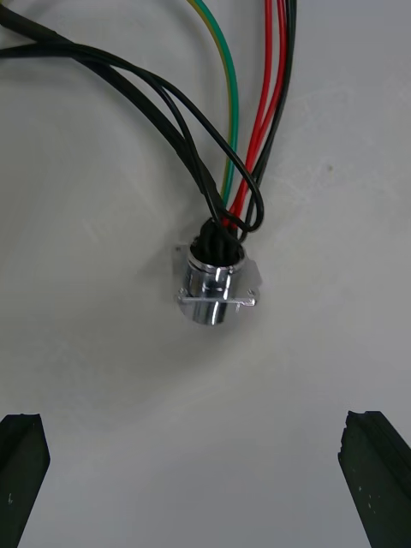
Query: Can you see whether the surface at column 15, row 512 or the surface at column 139, row 247 is farther from the camera?
Result: the surface at column 139, row 247
Query: is the surface at column 126, row 451 further away than 80 mm from cam
(yes/no)
Result: yes
Query: Looking at this photo, what's the depth of the surface at column 328, row 19? Measure in millimetres.
Result: about 122 mm
Query: Tell me how far into the scene the surface at column 241, row 531 sits, measured from the camera. Measure in millimetres.
Result: about 209 mm
Query: How far away from the viewer does the surface at column 386, row 169 sit? Measure in millimetres.
Result: about 139 mm
Query: Camera distance of the surface at column 23, row 247? Measure in millimetres.
Result: about 149 mm
Query: The surface at column 386, row 169 to the surface at column 139, row 247, how far? Measure in millimetres.
Result: about 110 mm
